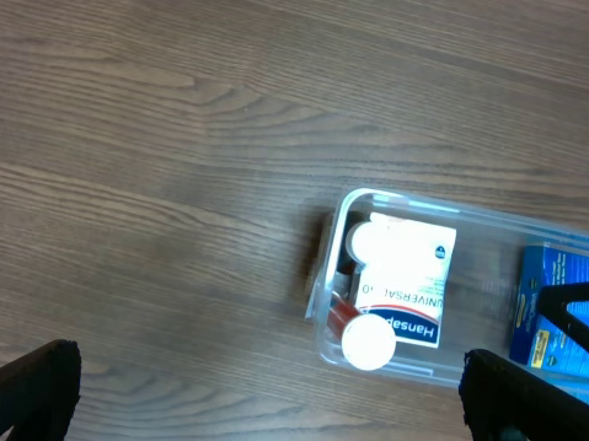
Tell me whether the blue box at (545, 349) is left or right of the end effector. Right, no doubt.
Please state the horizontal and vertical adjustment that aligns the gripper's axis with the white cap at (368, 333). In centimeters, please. Go 6.1 centimeters right and 9.7 centimeters down.
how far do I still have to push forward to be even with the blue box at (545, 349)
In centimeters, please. Something like 20.2 centimeters.
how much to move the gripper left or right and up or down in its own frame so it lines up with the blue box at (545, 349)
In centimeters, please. The gripper should go 25.1 centimeters right and 19.0 centimeters down.
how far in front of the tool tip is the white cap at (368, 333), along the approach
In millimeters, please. 119 millimeters from the fingertips.
